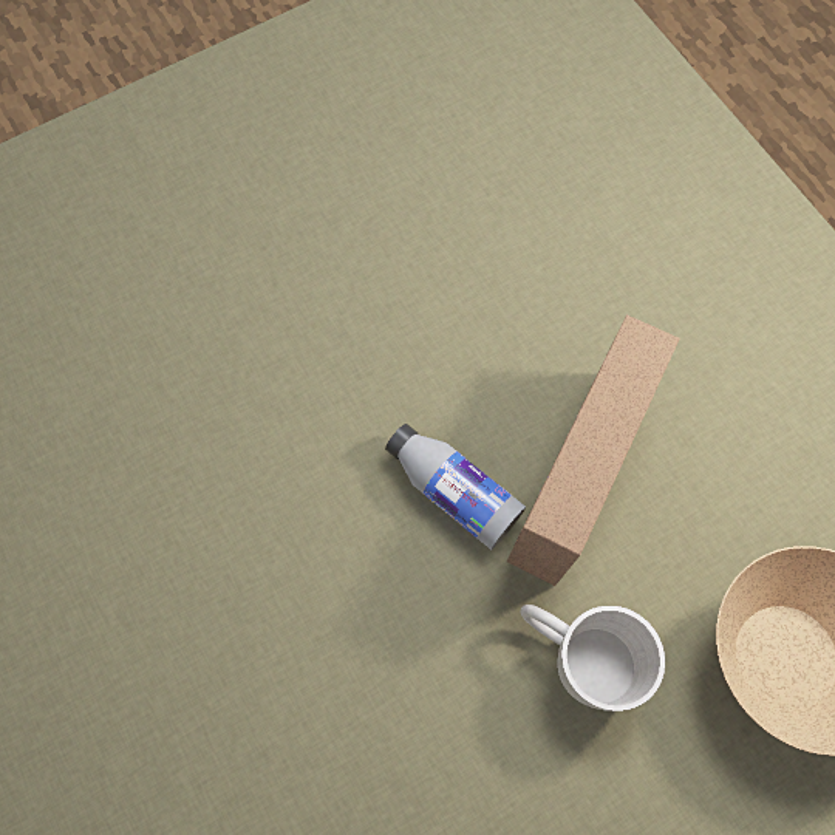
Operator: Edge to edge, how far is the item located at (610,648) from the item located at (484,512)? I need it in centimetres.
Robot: around 5.6 cm
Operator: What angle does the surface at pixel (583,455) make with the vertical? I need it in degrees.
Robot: around 90°
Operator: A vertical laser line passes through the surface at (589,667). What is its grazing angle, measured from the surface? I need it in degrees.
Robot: around 90°
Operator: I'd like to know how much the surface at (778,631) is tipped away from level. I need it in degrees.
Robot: around 0°
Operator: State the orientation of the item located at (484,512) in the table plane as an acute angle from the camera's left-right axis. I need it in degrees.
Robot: around 40°
